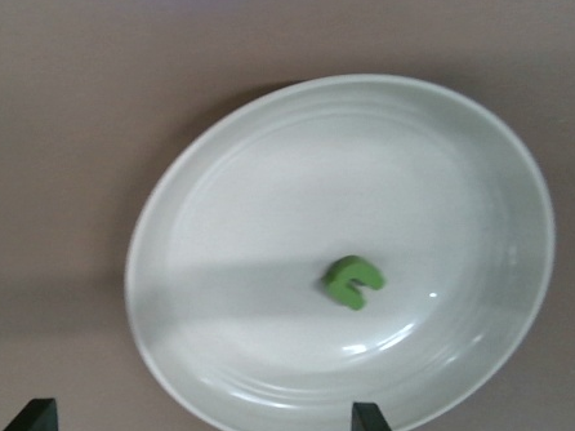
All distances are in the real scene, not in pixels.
[INFO] measured distance the point at (485, 154) to the point at (101, 0): 17 centimetres
[INFO] distance camera to the point at (485, 154): 23 centimetres
[INFO] the point at (195, 8) range from camera: 20 centimetres
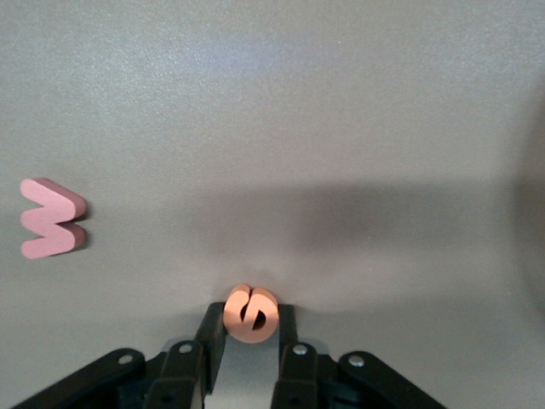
[INFO] measured distance the point at (501, 264) to the point at (9, 153): 23 centimetres
[INFO] distance camera to the point at (410, 386): 10 centimetres
[INFO] the point at (74, 146) range from camera: 15 centimetres
